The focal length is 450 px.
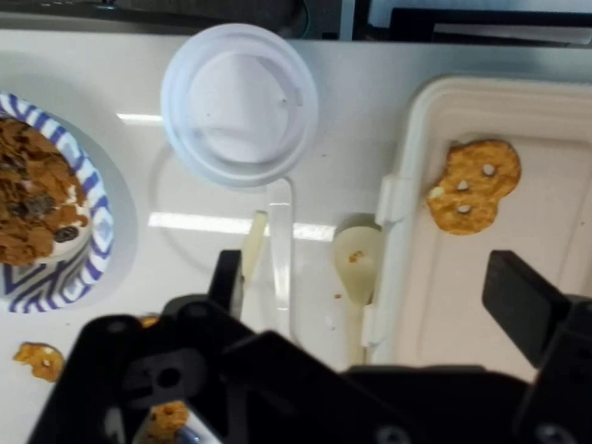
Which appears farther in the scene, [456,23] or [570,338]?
[456,23]

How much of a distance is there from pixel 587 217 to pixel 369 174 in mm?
130

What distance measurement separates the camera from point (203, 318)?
0.367 ft

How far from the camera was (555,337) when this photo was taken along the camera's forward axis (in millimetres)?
102

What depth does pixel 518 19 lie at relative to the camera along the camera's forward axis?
35.0 cm

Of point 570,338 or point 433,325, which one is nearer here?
point 570,338

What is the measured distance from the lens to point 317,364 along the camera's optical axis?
0.090m

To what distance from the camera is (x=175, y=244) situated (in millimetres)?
314

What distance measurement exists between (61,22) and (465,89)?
0.843 feet

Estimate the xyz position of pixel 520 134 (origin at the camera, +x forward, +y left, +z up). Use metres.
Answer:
(0.265, -0.128, 0.050)

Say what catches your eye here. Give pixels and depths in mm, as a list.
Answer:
- styrofoam container (550,190): 274 mm
- spoon (356,263): 304 mm

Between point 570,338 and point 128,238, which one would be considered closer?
point 570,338

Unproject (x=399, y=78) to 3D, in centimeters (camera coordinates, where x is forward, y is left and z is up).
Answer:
(26.2, -5.9, 8.2)

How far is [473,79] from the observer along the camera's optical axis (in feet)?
0.756

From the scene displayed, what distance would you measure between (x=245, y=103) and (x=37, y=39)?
0.137m

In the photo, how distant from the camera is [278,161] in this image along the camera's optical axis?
27.9 cm

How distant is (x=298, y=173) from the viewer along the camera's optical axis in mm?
288

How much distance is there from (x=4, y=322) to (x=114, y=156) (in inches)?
7.02
